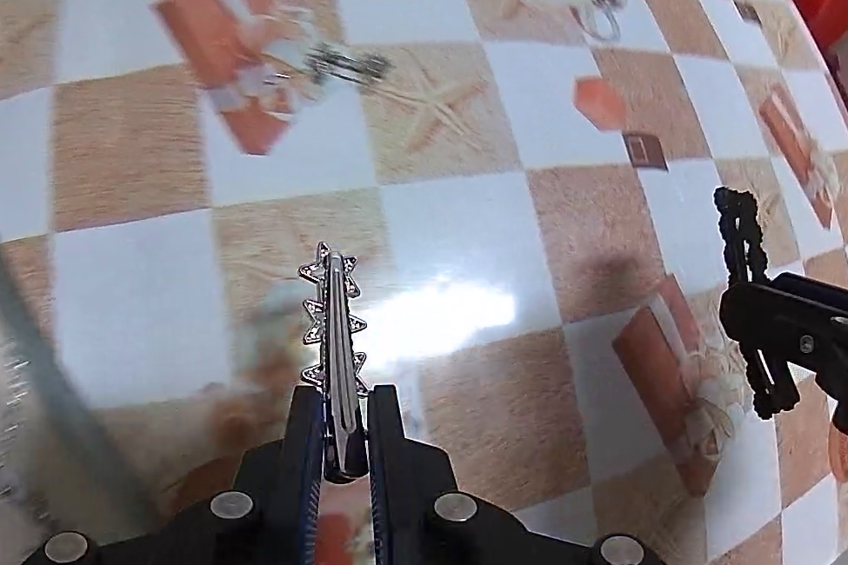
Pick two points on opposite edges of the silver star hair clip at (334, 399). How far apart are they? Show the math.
Physical size ~ 6.1 cm
Edges: (329, 247), (338, 483)
Apparent size = sqrt((338 - 329)**2 + (483 - 247)**2) = 236 px
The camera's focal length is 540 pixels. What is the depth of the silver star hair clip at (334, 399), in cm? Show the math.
Distance = focal length * physical size / apparent size = 540 * 6.1 / 236 = 14.0 cm
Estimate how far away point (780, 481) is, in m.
0.203
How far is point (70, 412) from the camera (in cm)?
16.5
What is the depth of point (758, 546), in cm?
19.2
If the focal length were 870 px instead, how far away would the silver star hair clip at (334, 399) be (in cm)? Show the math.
Distance = focal length * physical size / apparent size = 870 * 6.1 / 236 = 22.5 cm
